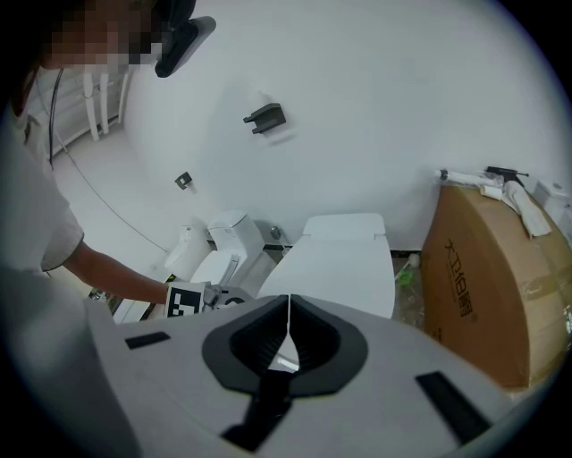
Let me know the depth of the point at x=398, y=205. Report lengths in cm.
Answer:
61.9
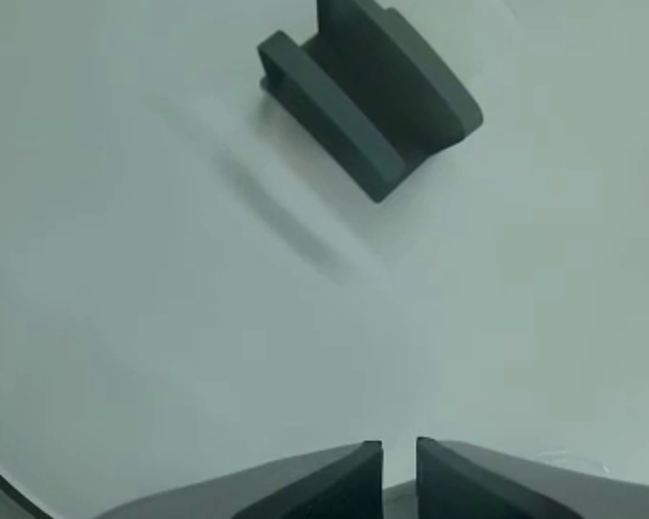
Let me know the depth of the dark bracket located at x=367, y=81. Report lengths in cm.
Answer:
23.5
